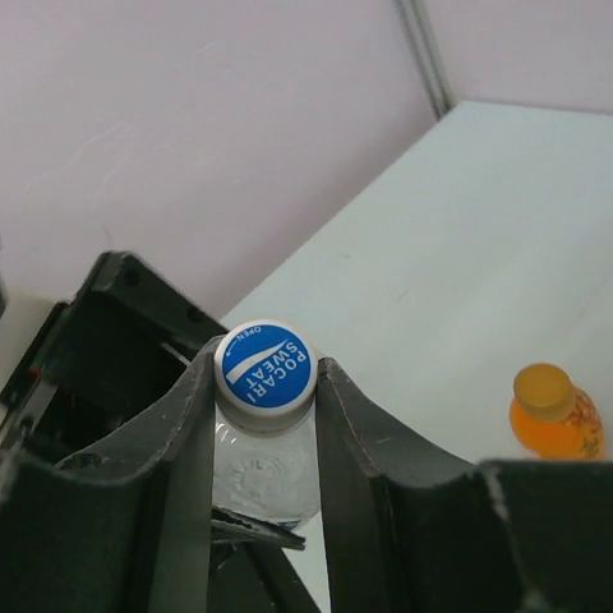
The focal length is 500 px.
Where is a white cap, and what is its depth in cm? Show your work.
Position in the image: (264, 360)
Edge pixels: (266, 319), (266, 433)
Size in pixels = 433 - 319 = 114 px
Real size ≈ 3.0 cm
Distance from the camera = focal length × real size / size in pixels = 500 × 3.0 / 114 = 13.2 cm
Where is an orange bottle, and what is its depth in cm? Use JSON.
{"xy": [554, 418], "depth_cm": 36.8}
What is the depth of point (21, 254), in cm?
70.7
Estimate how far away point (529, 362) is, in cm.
51.5
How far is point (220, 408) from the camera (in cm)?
10.2
